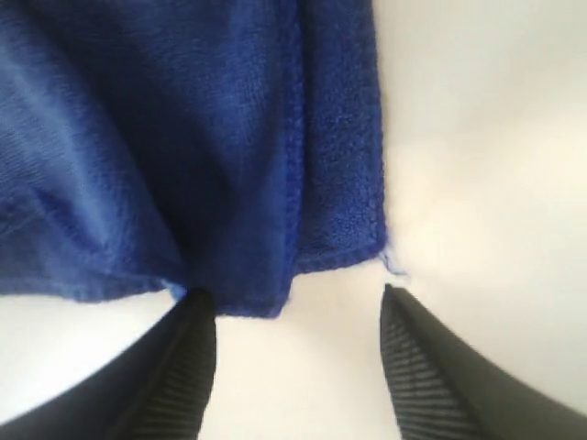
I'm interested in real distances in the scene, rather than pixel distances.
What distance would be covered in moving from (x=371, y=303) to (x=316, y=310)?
0.020 m

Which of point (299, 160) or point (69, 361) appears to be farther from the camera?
point (69, 361)

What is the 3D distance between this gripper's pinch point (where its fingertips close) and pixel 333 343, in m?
0.053

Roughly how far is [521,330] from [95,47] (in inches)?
6.45

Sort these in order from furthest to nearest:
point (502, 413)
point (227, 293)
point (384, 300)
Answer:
point (227, 293) > point (384, 300) > point (502, 413)

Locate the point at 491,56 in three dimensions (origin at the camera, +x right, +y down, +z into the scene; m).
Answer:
(0.055, -0.039, 0.126)

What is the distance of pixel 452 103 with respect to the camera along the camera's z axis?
13.2cm

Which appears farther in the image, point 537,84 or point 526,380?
point 526,380

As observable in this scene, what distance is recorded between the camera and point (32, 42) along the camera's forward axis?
11.7 centimetres

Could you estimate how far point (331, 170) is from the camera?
140 mm

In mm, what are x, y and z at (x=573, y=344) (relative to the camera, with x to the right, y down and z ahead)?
(99, 51, 160)

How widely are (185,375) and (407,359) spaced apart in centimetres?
4.6

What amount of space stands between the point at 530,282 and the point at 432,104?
7.0 cm

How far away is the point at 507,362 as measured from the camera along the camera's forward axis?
16.5cm

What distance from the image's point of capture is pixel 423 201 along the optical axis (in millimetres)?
144

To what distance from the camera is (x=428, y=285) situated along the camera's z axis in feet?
0.511

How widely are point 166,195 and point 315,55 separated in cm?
6.4

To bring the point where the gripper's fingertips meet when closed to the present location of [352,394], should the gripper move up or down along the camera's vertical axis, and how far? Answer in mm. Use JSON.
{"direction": "down", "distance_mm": 43}

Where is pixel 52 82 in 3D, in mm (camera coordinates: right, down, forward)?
(-63, -31, 120)

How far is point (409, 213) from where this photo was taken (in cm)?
14.6

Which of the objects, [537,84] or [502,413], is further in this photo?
[537,84]

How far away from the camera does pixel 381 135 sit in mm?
135

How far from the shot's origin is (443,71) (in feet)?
0.421

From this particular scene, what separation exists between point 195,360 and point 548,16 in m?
0.123

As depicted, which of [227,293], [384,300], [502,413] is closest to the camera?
[502,413]

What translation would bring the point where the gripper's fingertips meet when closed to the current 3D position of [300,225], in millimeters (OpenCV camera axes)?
(1, -23, 27)

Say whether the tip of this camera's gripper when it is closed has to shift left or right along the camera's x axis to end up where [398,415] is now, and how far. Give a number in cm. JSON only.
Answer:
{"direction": "right", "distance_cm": 2.3}
